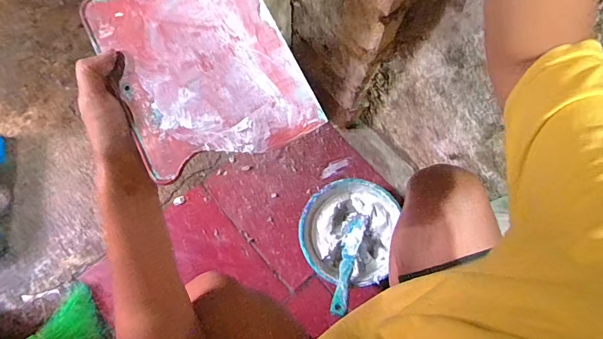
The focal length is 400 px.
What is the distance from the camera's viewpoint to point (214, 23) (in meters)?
0.322

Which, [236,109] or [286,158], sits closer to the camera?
[236,109]

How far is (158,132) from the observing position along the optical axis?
319 mm

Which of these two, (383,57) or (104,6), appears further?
(383,57)

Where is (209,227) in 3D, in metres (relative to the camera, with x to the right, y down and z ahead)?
(-0.191, 0.121, 0.820)

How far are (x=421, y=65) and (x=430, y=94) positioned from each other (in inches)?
2.11

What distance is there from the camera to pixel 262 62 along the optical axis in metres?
0.312

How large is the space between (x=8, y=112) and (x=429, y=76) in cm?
91.2

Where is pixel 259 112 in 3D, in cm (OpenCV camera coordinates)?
(-3.3, -4.4, 30.8)

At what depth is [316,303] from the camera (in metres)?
0.771

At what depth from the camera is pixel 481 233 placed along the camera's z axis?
485 millimetres

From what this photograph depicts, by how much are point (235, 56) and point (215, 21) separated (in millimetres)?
36

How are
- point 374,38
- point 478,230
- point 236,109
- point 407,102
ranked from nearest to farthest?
point 236,109, point 478,230, point 374,38, point 407,102

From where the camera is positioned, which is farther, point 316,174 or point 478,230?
point 316,174

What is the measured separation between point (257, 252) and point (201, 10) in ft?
1.868

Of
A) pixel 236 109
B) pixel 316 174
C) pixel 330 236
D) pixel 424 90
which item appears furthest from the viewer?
pixel 316 174

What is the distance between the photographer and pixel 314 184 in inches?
33.47

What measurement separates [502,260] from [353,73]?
0.426 meters

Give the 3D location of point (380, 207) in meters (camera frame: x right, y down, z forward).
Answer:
(0.157, 0.076, 0.788)

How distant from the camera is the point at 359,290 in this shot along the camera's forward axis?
2.396ft

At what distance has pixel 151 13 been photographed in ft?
1.087

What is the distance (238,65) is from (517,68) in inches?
9.08

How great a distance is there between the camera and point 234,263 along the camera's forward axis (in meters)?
0.795
